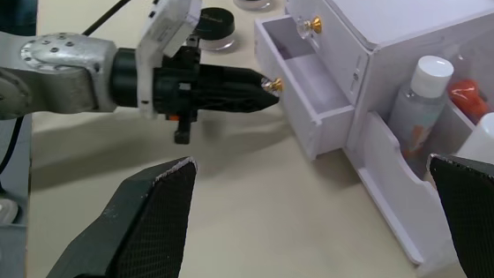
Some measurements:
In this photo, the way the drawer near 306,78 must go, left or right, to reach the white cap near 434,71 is right.
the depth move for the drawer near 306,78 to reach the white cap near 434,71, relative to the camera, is closer
